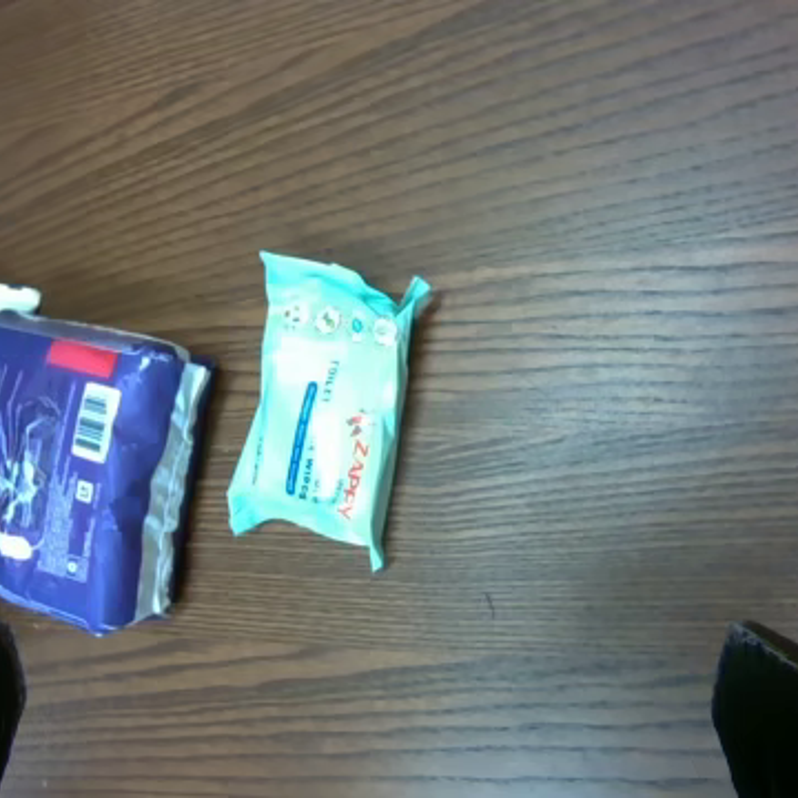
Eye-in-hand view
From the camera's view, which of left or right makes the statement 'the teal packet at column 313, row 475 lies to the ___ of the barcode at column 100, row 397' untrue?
Left.
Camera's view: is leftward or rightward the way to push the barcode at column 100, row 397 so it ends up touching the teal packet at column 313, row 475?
Rightward.
